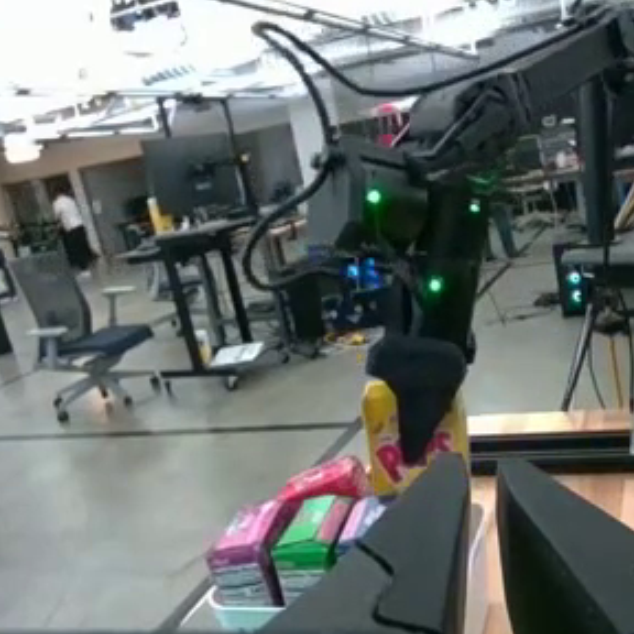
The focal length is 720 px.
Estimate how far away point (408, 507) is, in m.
0.087
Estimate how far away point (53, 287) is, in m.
3.478
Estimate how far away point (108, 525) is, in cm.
239.6
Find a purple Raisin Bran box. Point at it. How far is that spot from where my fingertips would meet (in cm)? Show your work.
Where the fingertips would meet: pixel (481, 484), depth ≈ 11.0 cm
Purple Raisin Bran box: pixel (241, 562), depth ≈ 48.4 cm
Forward = object depth - fingertip depth = 48.4 - 11.0 = 37.4 cm
Right of the fingertips ≈ -12.9 cm
Down from the fingertips ≈ 11.9 cm
Distance = √(forward² + right² + down²) = √(37.4² + (-12.9)² + 11.9²) = 41.3 cm
